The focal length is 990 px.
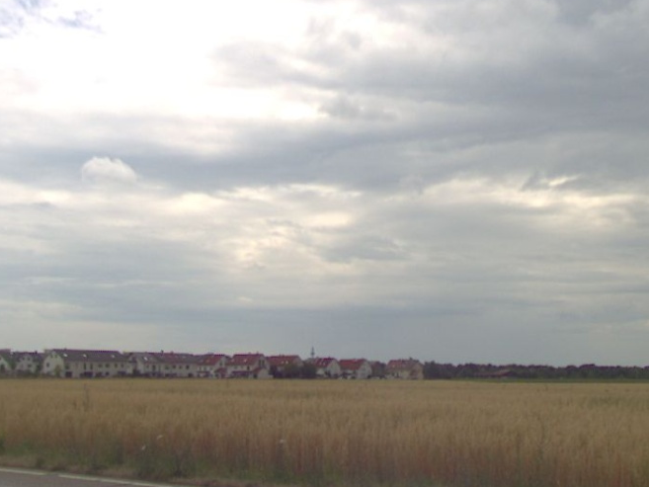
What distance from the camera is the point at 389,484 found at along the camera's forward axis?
10932 millimetres

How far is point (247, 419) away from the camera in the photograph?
1467cm

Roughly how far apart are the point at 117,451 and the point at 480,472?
5.33 meters

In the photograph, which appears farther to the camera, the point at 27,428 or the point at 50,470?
the point at 27,428

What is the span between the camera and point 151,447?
1457 cm

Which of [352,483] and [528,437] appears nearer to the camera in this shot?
[352,483]

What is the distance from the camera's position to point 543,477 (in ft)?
35.7

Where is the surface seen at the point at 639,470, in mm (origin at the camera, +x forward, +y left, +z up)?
(10471, -3367, -2367)

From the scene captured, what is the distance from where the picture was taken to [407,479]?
11.8m

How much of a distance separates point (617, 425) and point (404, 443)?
303 cm

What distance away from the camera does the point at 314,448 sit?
13.3 metres

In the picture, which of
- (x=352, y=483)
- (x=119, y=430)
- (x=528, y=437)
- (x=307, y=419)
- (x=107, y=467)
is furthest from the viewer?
(x=119, y=430)

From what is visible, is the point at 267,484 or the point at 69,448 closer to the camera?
the point at 267,484

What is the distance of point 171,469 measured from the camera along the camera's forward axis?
12916 millimetres

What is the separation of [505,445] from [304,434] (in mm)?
3016

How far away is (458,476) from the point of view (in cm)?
1193

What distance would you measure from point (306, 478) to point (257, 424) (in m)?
3.06

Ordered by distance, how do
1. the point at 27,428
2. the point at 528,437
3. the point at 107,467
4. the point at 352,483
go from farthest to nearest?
the point at 27,428, the point at 107,467, the point at 528,437, the point at 352,483

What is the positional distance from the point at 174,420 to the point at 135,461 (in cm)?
99

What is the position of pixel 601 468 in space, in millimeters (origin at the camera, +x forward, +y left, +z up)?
(10668, -3011, -2392)

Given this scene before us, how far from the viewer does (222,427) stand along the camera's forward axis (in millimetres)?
14445

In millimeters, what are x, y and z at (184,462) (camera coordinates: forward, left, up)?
(12515, 1825, -2758)

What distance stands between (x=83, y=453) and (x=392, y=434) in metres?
4.86
